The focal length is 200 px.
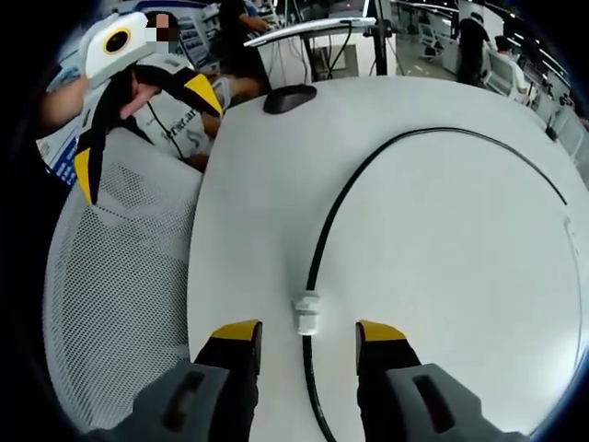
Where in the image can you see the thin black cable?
(342, 197)

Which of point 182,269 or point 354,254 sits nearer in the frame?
point 354,254

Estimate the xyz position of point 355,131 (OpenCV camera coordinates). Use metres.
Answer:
(0.070, -0.127, 0.227)

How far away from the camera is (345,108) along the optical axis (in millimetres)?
260

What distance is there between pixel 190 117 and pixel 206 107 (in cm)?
52.7

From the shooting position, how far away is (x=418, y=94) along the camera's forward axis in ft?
0.848

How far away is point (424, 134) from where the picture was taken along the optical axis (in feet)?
0.668

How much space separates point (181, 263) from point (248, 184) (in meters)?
0.128

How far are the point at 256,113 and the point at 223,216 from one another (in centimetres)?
22.4

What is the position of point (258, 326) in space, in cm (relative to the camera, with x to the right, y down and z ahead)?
(-2.4, 5.3, 9.5)

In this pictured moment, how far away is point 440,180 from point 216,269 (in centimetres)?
24.8

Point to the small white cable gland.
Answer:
(306, 314)

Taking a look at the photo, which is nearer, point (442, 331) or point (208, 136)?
point (442, 331)

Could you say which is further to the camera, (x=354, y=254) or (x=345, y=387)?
(x=354, y=254)

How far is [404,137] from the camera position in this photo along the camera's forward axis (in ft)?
0.674

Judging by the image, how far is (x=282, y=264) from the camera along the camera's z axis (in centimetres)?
16.3

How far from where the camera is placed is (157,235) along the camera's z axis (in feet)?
0.628

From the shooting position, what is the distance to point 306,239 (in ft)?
0.555

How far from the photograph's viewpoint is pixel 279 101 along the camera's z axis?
0.269 m
